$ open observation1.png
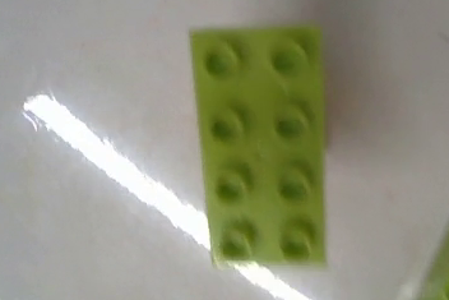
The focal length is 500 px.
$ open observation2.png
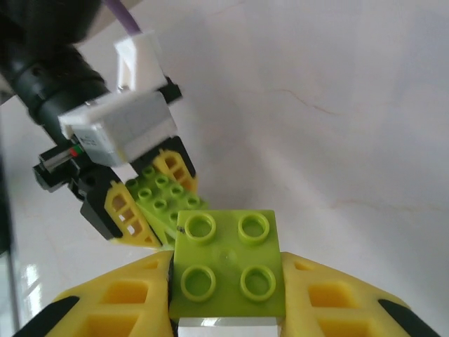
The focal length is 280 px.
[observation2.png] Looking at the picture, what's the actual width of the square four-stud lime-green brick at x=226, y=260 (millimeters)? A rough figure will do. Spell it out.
thirty-one millimetres
